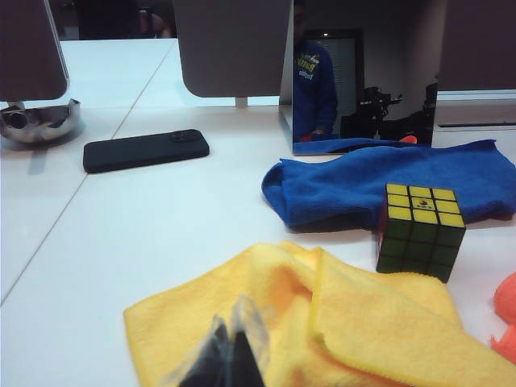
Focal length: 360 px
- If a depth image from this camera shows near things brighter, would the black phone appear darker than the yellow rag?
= yes
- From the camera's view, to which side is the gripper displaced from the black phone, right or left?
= right
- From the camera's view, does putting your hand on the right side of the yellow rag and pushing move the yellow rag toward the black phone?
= yes
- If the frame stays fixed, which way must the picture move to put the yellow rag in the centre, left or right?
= left
